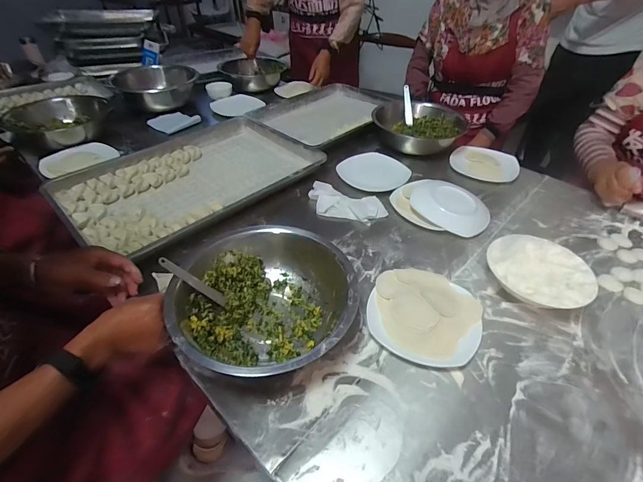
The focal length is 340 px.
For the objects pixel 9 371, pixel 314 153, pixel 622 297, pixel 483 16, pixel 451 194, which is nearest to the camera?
pixel 9 371

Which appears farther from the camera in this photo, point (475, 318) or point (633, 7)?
point (633, 7)

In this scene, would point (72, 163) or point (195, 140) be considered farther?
point (195, 140)

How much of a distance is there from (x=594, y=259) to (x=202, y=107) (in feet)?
4.188

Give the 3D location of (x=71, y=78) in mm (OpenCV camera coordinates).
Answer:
(-915, -597, 1253)

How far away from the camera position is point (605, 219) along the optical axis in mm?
815

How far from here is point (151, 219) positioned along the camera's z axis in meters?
0.756

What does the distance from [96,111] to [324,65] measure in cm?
82.7

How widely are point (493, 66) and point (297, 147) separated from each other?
0.738m

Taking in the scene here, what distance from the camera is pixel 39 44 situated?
133.4cm

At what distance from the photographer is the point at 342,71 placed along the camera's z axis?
1.515 m

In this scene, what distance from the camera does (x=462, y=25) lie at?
114.6 centimetres

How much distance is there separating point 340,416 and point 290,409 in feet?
0.230

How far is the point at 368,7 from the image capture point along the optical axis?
146.1cm

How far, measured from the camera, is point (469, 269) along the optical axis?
0.679 metres

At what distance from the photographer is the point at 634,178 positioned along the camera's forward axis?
2.463 ft

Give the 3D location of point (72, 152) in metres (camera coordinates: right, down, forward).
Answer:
(-0.613, -0.218, 0.843)

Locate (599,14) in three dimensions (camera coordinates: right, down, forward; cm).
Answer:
(113.2, -92.1, 139.1)

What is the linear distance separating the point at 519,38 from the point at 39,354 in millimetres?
1455

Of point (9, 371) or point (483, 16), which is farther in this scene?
point (483, 16)

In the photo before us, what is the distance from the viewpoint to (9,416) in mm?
380

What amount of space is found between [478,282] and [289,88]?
1.142 m

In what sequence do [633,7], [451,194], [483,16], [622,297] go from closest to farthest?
[622,297] < [451,194] < [483,16] < [633,7]
